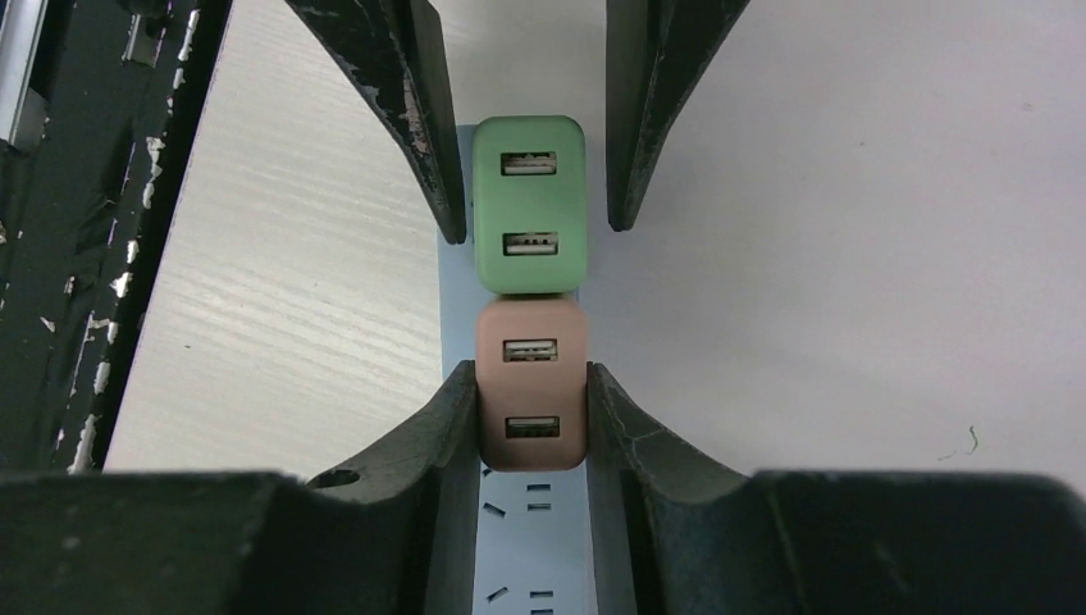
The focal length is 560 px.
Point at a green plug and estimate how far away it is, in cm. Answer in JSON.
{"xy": [529, 191], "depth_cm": 12.4}
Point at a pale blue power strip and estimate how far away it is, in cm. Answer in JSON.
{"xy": [533, 545], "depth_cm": 16.7}
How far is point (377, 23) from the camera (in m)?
0.093
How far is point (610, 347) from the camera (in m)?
0.201
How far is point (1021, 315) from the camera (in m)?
0.207
